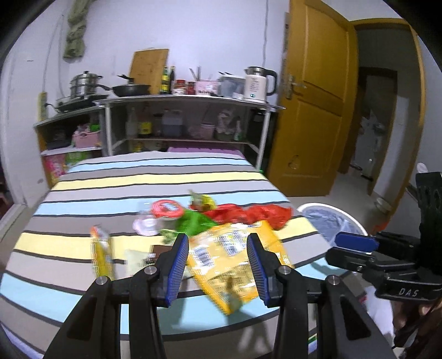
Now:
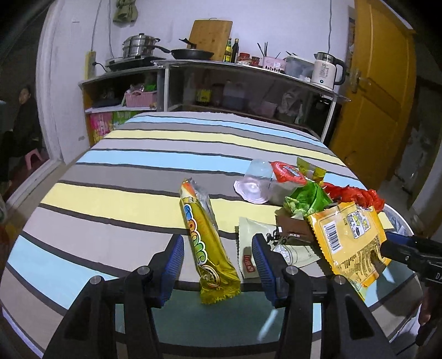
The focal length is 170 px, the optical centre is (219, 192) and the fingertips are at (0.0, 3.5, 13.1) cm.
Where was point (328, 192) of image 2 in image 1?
[217, 216]
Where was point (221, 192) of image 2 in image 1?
[124, 230]
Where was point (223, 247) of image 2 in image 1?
[113, 270]
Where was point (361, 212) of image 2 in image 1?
[242, 230]
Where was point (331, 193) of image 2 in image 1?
[222, 216]
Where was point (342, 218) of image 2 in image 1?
[214, 240]
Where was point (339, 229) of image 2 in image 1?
[211, 249]
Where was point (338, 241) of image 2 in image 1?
[209, 260]
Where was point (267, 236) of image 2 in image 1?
[144, 261]
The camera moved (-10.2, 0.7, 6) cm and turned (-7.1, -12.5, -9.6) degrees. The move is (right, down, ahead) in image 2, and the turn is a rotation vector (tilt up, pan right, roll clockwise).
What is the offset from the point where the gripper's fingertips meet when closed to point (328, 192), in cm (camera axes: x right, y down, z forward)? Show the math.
Same point in image 1: (217, 216)
Lens distortion: too large to triangulate
Depth by eye ≈ 20.9 cm
Right of the camera ≈ 15.7 cm
Down from the camera ≈ 0.0 cm
Offset = (right, down, depth) − fingertips = (15.7, 0.0, 20.9) − (0.0, 3.5, 13.1) = (15.7, -3.5, 7.8) cm
Between the fingers? no
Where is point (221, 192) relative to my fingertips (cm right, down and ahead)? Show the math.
Same point in image 1: (124, 230)
Lens distortion: too large to triangulate
Depth by eye ≈ 20.3 cm
Right of the camera = (x − centre x) × depth / focal length = (221 − 219) × 20.3 / 170 = 0.2 cm
Down from the camera = (y − centre y) × depth / focal length = (192 − 192) × 20.3 / 170 = 0.0 cm
Offset = (right, down, depth) − fingertips = (0.2, 0.0, 20.3) − (0.0, 3.5, 13.1) = (0.2, -3.5, 7.2) cm
Between the fingers? no
